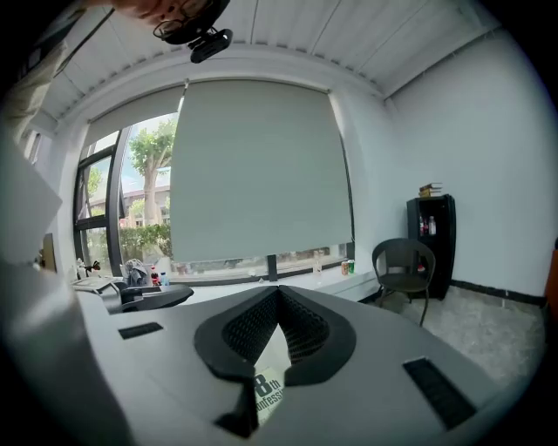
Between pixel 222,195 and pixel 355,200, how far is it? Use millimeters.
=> 1272
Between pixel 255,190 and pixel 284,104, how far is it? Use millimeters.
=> 1033
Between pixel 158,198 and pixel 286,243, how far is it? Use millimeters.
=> 1307
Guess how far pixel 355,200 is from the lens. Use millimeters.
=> 1251
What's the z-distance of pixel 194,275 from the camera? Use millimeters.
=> 1076
